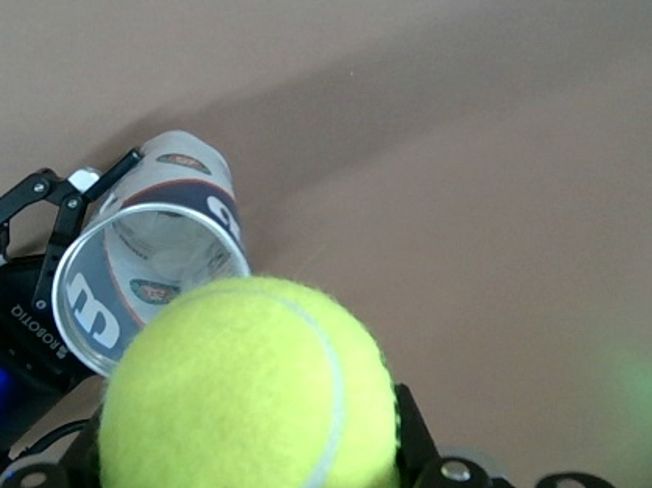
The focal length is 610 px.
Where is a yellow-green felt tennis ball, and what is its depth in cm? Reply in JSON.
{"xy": [250, 424], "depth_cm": 11.0}
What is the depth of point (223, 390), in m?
0.115
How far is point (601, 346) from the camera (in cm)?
54.3
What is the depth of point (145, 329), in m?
0.139
